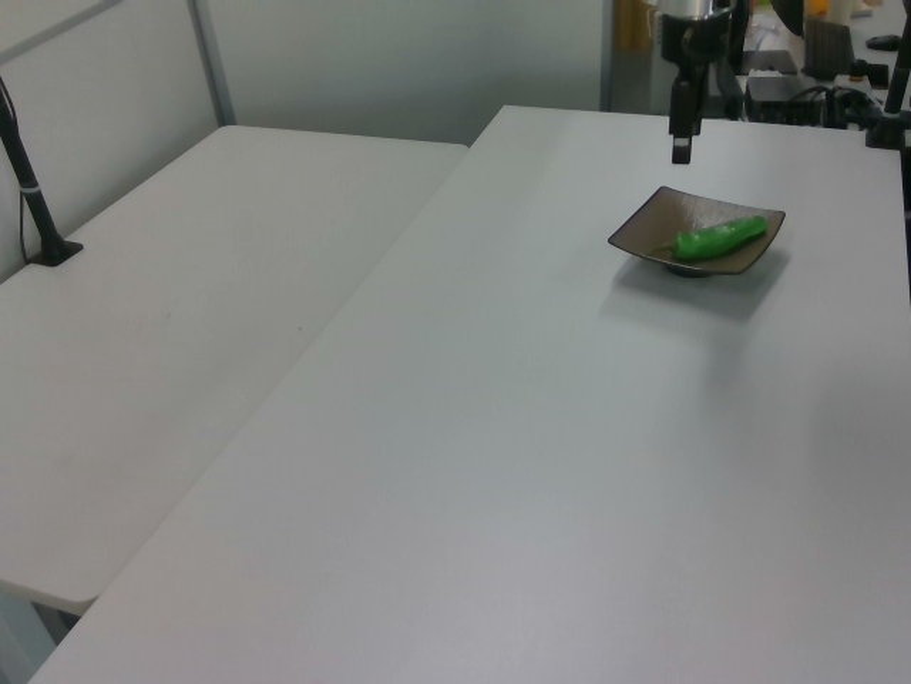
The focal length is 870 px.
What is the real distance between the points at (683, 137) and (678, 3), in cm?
15.1
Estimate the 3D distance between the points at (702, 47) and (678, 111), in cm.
7.5
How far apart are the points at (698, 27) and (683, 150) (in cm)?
13.9
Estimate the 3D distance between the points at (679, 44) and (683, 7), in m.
0.043
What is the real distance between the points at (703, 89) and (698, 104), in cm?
2.0
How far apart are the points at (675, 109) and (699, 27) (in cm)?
9.1
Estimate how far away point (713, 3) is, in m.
0.956
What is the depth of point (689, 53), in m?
0.995
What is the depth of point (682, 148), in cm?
104.2
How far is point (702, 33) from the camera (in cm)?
98.0
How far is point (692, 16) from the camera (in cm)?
97.7
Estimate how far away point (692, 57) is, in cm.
99.7
